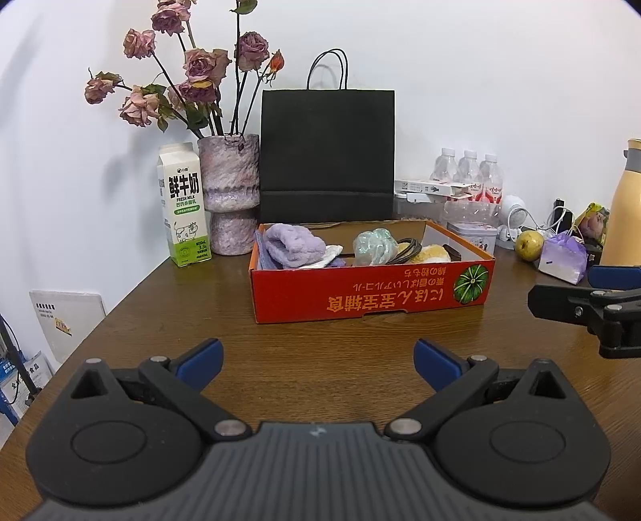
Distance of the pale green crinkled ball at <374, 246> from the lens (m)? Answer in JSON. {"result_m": 0.41}
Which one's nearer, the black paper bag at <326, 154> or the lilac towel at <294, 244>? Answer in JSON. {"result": "lilac towel"}
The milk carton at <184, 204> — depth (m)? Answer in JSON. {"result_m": 0.50}
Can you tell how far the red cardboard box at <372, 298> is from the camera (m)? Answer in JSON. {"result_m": 0.36}
